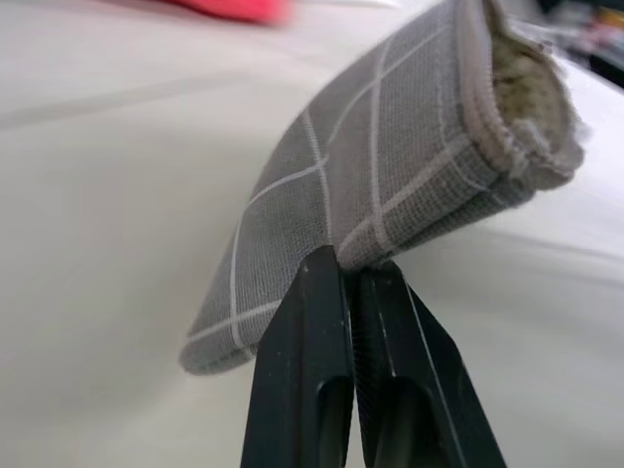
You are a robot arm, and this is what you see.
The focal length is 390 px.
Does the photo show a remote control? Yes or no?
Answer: no
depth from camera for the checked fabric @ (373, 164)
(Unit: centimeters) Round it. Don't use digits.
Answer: eight centimetres
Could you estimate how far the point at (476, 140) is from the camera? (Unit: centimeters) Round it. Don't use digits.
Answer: six centimetres
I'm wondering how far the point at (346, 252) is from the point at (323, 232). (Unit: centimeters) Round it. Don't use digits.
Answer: two centimetres
